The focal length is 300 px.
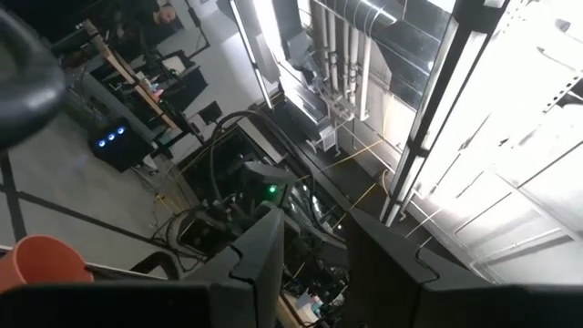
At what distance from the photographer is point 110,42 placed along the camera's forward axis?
316.2 centimetres

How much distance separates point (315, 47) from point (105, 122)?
2784mm

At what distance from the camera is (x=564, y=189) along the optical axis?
2.444m

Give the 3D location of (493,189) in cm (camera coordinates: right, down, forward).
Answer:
(216.2, 24.0, 316.1)

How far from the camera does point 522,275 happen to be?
3.651m

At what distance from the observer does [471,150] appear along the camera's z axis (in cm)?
294.3

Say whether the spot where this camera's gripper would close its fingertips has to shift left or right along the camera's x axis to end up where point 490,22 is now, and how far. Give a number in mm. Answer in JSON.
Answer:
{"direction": "right", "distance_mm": 899}

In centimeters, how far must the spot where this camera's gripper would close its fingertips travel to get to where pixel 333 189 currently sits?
522.0

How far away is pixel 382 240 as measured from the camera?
0.260ft

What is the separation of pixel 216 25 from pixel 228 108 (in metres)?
1.379

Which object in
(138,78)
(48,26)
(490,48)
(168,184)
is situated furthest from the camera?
(168,184)

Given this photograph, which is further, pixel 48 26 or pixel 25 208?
pixel 48 26

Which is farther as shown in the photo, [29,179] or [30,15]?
[30,15]

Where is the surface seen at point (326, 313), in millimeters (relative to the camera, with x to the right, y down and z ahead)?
(294, 1301, 2600)

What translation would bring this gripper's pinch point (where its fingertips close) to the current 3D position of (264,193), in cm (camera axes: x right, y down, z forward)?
(-4.9, 1.8, 29.6)

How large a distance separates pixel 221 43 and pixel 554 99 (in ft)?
13.062

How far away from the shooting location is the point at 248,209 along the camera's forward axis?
411mm

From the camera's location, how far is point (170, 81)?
3.635 m

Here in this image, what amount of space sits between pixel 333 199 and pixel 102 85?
12.255ft

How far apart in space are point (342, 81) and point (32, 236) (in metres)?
3.947

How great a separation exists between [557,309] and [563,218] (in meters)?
3.568

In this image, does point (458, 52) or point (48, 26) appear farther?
point (48, 26)

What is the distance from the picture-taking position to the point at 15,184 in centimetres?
182.5

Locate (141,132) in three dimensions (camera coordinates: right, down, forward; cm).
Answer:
(-177.7, -40.2, 343.9)

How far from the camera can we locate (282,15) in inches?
141.30

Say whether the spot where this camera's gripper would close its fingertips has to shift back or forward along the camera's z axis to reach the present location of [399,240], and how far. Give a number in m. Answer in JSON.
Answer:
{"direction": "back", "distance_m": 0.030}

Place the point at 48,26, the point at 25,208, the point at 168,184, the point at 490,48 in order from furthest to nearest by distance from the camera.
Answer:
1. the point at 168,184
2. the point at 48,26
3. the point at 25,208
4. the point at 490,48
